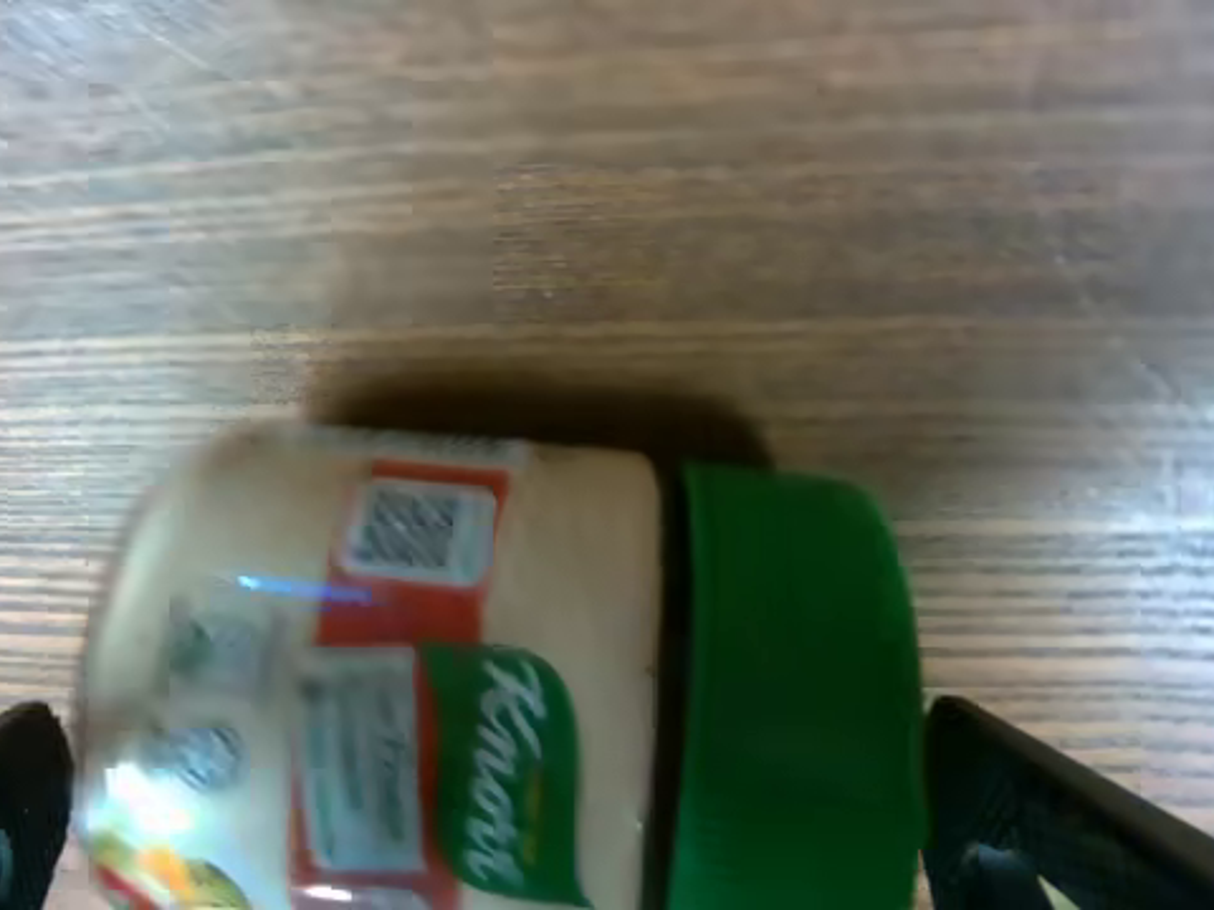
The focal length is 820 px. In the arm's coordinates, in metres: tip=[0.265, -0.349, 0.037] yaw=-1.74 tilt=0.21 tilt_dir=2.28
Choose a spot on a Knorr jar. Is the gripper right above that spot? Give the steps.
Knorr jar: pixel (494, 671)
Going straight down, the gripper lands at: (530, 501)
Offset right in the image: about 0.002 m
Offset up in the image: about 0.021 m (measured in the arm's xy plane; from this camera angle, the point appears below the landing spot)
Image right, in the arm's axes = (cos(yaw), sin(yaw)) = (cos(-1.74), sin(-1.74)) = (-0.168, -0.986)
Image up, in the arm's axes = (-sin(yaw), cos(yaw)) = (0.986, -0.168)
Move = offset right * image right + offset up * image up = 0.002 * (-0.168, -0.986) + 0.021 * (0.986, -0.168) = (0.020, -0.006) m
Goal = tip + move = (0.265, -0.349) + (0.020, -0.006) = (0.285, -0.355) m
Distance to move = sqrt(0.020^2 + (-0.006)^2) = 0.021 m
Lined up (within 0.02 m)? 0.021 >= 0.02, so no
